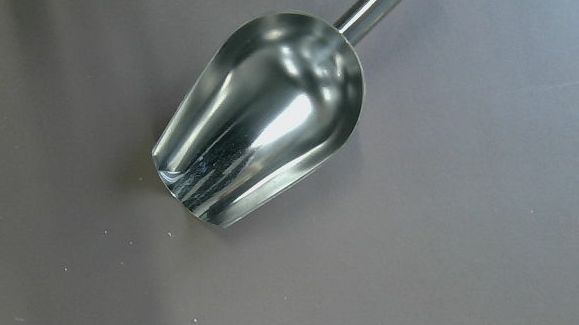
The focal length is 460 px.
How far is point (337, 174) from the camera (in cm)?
32.7
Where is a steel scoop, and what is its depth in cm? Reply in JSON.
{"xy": [264, 117], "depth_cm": 29.6}
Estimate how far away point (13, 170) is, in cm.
31.6
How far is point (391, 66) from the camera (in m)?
0.326
